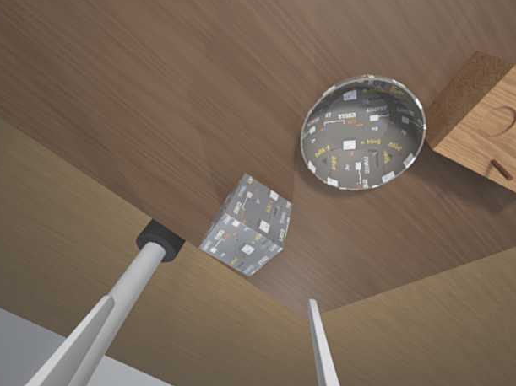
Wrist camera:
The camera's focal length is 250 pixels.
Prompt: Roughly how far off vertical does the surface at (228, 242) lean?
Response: 90 deg.

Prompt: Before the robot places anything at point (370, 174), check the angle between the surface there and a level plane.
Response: 75 deg.

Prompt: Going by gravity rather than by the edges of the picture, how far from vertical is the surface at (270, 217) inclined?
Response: 0 deg.

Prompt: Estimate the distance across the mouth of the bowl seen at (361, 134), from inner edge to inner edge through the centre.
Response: 120 millimetres.

